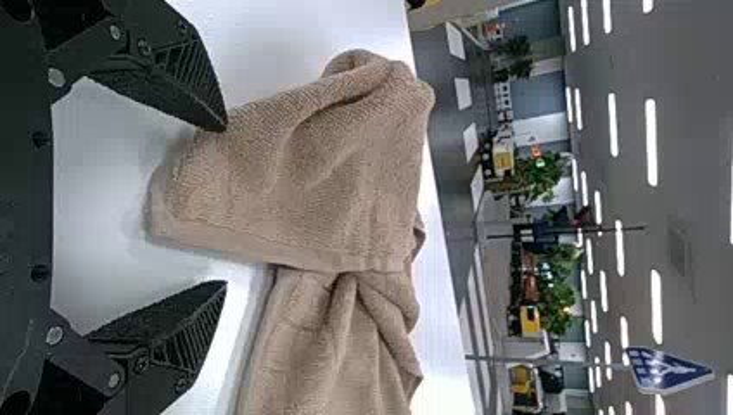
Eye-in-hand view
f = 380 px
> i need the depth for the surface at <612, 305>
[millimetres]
That's 9101 millimetres.
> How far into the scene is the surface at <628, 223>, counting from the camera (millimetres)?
It's roughly 7126 millimetres from the lens.
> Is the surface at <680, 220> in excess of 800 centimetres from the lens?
No
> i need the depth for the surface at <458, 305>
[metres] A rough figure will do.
That's 4.66 metres.
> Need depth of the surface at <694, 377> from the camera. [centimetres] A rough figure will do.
The depth is 261 centimetres.
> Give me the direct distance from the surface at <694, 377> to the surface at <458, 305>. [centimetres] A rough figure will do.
235 centimetres
